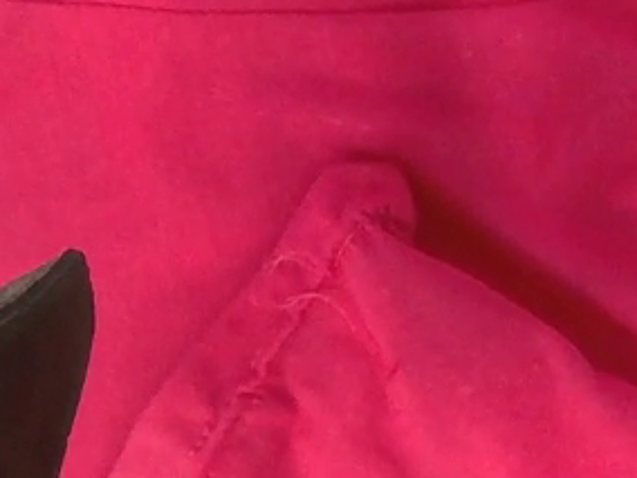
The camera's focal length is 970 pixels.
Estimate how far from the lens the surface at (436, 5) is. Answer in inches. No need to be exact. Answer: 8
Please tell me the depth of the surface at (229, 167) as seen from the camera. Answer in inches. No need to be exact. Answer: 9
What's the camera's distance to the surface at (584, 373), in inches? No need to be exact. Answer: 8
